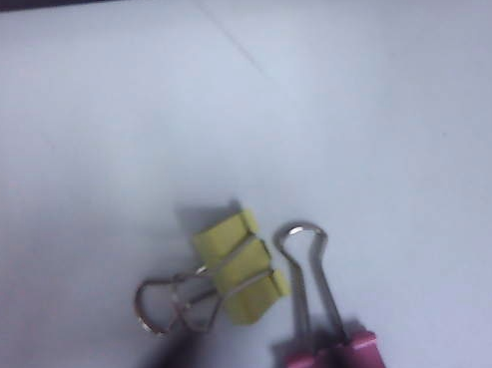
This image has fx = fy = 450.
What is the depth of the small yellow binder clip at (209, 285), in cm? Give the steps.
Physical span ≈ 3.5 cm
Endpoints: (141, 321), (270, 255)
Span in the image = √((270 - 141)² + (321 - 255)²) = 145 px
Distance = focal length × physical span / span in the image = 450 × 3.5 / 145 = 10.9 cm
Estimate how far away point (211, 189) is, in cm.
11.9
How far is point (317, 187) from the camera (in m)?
0.13
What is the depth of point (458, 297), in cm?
13.2
